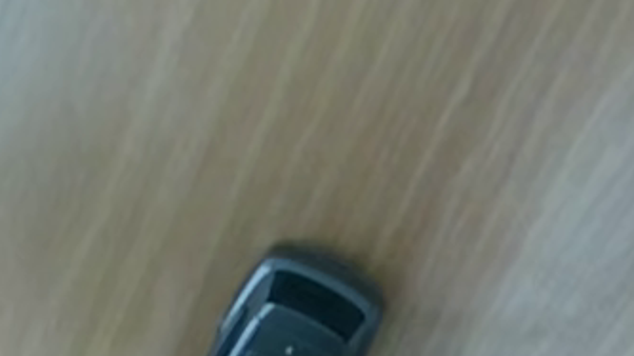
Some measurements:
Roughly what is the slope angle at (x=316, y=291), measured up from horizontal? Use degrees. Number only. 44
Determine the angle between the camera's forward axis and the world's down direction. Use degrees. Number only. 11
